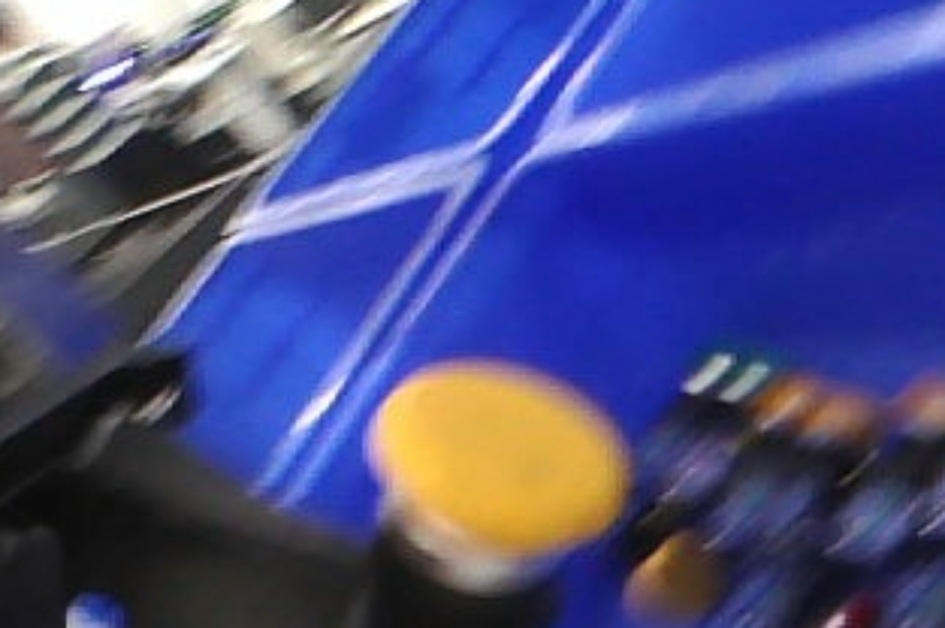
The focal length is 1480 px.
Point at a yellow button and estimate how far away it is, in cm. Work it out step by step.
Location: (490, 448)
Edge pixels: (393, 391), (613, 517)
Size in pixels = sqrt((613 - 393)**2 + (517 - 391)**2) = 254 px
Physical size ~ 3.8 cm
Distance from the camera = focal length * physical size / size in pixels = 1480 * 3.8 / 254 = 22.1 cm
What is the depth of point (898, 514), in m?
0.559
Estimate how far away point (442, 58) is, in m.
1.210
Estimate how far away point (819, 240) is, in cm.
61.5
